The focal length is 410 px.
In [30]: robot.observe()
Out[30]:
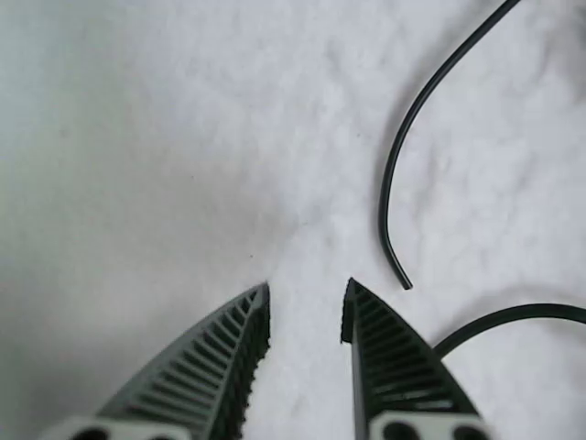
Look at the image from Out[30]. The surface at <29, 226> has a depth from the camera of 17.0 cm.
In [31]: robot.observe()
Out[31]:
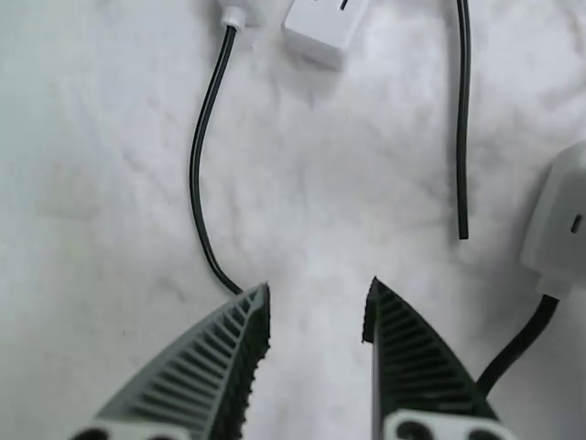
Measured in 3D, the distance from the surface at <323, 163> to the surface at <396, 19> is 6.9 cm.
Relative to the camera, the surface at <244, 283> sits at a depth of 18.1 cm.
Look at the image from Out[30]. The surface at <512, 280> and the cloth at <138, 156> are 14.9 cm apart.
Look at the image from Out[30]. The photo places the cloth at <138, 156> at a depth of 16.4 cm.
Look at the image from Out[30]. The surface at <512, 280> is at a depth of 15.2 cm.
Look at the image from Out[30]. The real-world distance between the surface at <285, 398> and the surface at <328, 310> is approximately 3.9 cm.
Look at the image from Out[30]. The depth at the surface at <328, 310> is 15.9 cm.
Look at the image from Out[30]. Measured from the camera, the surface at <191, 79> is 16.0 cm away.
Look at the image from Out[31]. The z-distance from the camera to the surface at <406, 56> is 17.7 cm.
